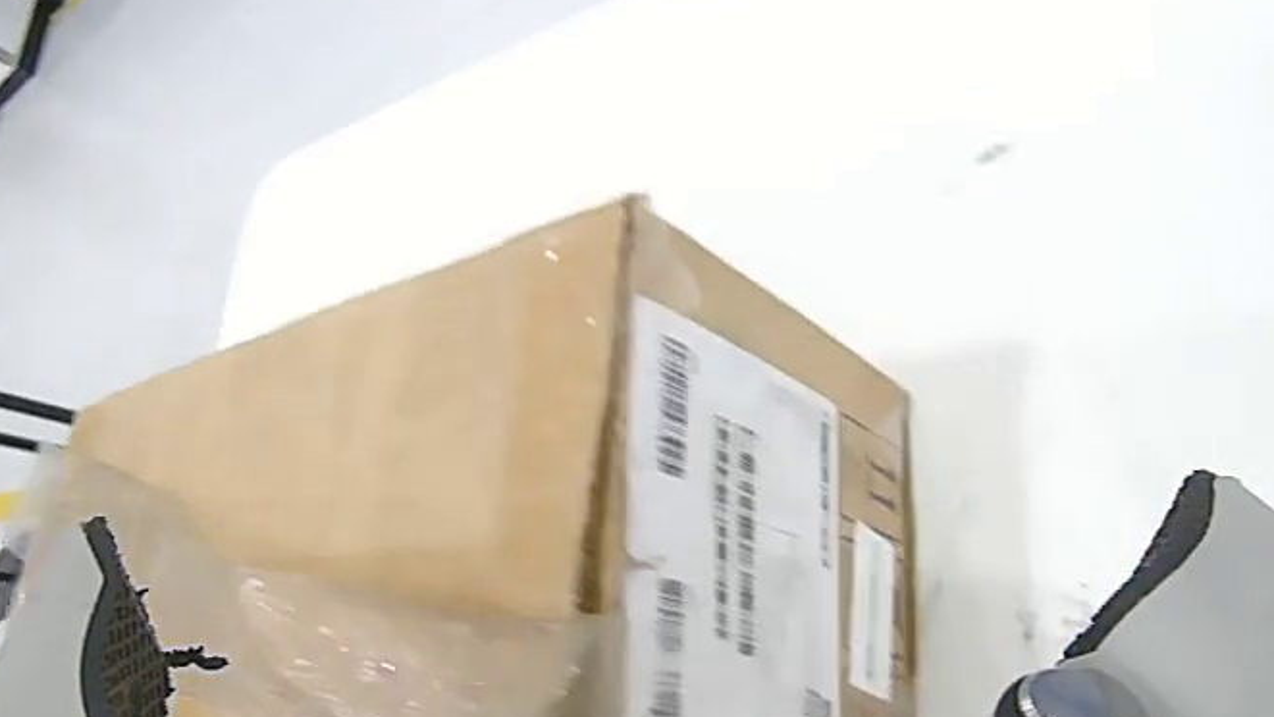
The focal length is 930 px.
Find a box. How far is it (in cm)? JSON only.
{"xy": [573, 421], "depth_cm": 20.3}
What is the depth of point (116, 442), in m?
0.365
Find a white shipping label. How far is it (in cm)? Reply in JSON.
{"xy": [735, 455], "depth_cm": 22.6}
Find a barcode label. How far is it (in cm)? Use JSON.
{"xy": [675, 349], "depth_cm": 21.2}
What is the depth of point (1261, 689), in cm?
7.9
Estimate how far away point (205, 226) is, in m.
2.382
